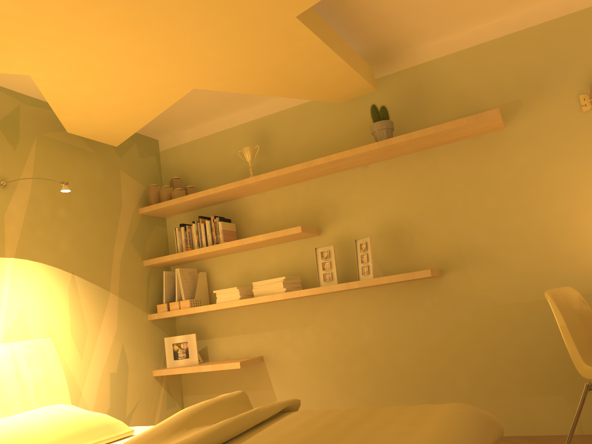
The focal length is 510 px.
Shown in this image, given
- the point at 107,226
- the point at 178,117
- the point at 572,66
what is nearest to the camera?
the point at 572,66

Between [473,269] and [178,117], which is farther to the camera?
[178,117]

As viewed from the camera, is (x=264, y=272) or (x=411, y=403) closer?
(x=411, y=403)

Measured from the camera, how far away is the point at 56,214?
3.23 m

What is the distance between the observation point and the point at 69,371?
3.09 meters

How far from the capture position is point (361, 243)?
3.18 metres

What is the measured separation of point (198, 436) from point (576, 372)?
2.13 m

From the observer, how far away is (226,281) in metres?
3.83

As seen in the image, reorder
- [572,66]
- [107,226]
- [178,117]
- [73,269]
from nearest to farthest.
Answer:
[572,66]
[73,269]
[107,226]
[178,117]

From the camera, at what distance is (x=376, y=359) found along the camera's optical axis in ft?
10.7

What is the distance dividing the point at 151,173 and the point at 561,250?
9.74 feet

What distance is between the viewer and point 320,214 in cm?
354

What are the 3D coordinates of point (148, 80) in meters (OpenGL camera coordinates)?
(-0.79, 0.75, -2.73)

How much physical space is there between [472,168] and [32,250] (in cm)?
267

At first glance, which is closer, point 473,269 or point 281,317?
point 473,269

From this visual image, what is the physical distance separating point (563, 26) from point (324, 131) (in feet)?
5.13

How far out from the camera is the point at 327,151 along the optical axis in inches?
140

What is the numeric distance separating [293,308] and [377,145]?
4.16 ft

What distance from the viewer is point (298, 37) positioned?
8.24 feet

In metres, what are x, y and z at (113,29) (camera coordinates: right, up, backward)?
(-0.79, 0.84, -2.23)

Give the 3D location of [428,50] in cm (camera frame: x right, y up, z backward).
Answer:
(85, 111, -330)

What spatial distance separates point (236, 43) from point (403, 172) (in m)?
1.39

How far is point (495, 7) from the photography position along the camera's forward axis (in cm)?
296
